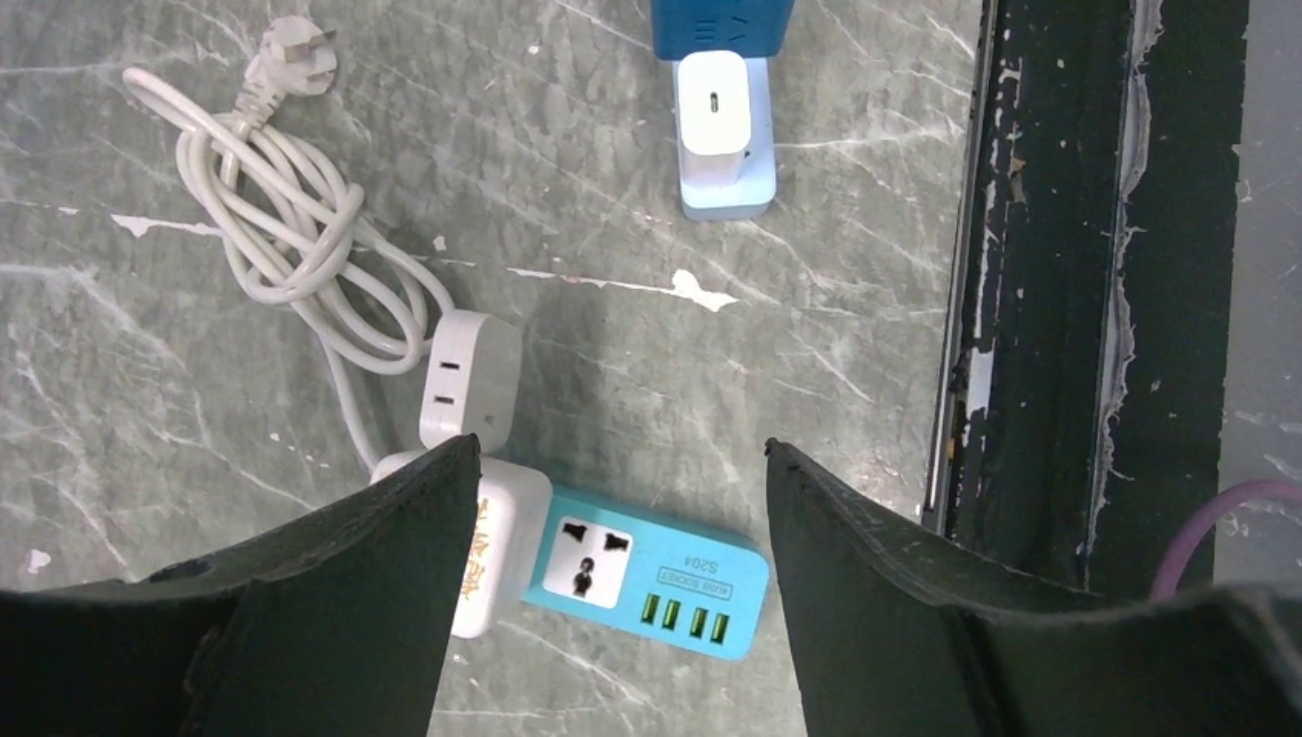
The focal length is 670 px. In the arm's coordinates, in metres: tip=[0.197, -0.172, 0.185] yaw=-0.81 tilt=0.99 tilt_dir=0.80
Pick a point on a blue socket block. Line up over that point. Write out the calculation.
Blue socket block: pixel (662, 576)
Spot straight below the gripper: (660, 444)
Gap right in the picture ≈ 0.004 m
Gap up in the picture ≈ -0.057 m
Picture right, in the arm's axes = (cos(yaw), sin(yaw)) = (cos(-0.81), sin(-0.81)) = (0.689, -0.724)
Picture up, in the arm's axes = (-sin(yaw), cos(yaw)) = (0.724, 0.689)
Move = gap right × picture right + gap up × picture up = 0.004 × (0.689, -0.724) + (-0.057) × (0.724, 0.689) = (-0.039, -0.042) m
Goal = tip + move = (0.197, -0.172) + (-0.039, -0.042) = (0.158, -0.214) m
Distance to move = √((-0.039)² + (-0.042)²) = 0.057 m
Already lined up (within 0.02 m)? 0.057 ≥ 0.02, so no
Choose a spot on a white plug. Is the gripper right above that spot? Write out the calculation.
White plug: pixel (711, 80)
Spot straight below the gripper: (660, 444)
Gap right in the picture ≈ 0.024 m
Gap up in the picture ≈ 0.146 m
Picture right, in the arm's axes = (cos(yaw), sin(yaw)) = (cos(-0.81), sin(-0.81)) = (0.689, -0.724)
Picture up, in the arm's axes = (-sin(yaw), cos(yaw)) = (0.724, 0.689)
Move = gap right × picture right + gap up × picture up = 0.024 × (0.689, -0.724) + 0.146 × (0.724, 0.689) = (0.122, 0.083) m
Goal = tip + move = (0.197, -0.172) + (0.122, 0.083) = (0.319, -0.089) m
Distance to move = √(0.122² + 0.083²) = 0.148 m
Lined up (within 0.02 m)? 0.148 ≥ 0.02, so no
